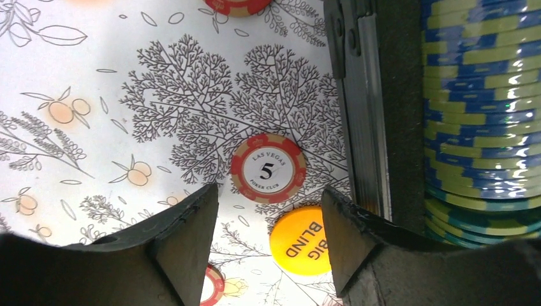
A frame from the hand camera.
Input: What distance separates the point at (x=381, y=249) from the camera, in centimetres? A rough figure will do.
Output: 7 centimetres
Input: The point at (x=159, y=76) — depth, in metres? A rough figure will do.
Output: 0.13 metres
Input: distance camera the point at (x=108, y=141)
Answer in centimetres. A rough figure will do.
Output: 14 centimetres
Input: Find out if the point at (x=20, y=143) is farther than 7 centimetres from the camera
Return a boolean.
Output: true
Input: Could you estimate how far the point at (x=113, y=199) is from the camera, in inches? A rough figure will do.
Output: 6 inches
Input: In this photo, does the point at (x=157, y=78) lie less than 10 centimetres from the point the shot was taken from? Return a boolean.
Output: false
